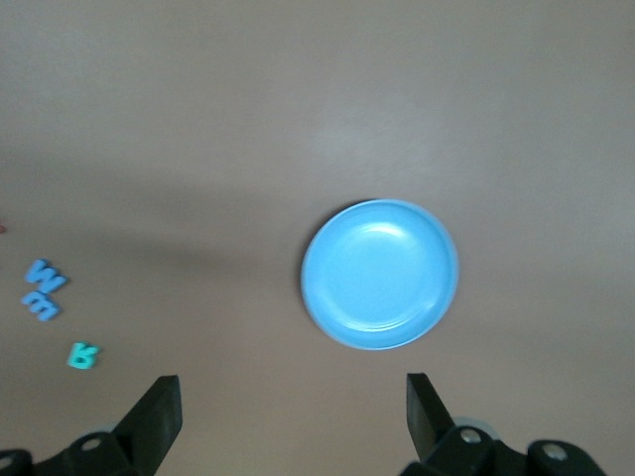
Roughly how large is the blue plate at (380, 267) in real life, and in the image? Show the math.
Real span: about 20.1 cm
Opposite edges: (313, 318), (445, 230)
Apparent span = sqrt((445 - 313)^2 + (318 - 230)^2) = 159 px
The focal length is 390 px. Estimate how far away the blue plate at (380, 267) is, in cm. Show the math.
Distance from the camera = focal length * real span / apparent span = 390 * 20.1 / 159 = 49.3 cm
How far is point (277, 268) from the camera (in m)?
0.496
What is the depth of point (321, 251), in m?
0.484
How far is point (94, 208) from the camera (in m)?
0.462
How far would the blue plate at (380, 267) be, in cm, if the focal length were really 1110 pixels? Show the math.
Distance from the camera = focal length * real span / apparent span = 1110 * 20.1 / 159 = 140.3 cm
